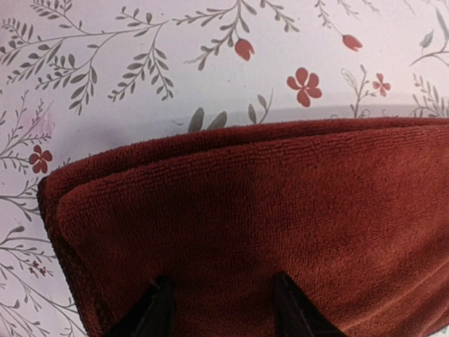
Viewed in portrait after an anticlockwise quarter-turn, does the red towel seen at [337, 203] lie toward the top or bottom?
top

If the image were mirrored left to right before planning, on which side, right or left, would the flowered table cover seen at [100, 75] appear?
right

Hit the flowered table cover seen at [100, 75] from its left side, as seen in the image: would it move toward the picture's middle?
yes

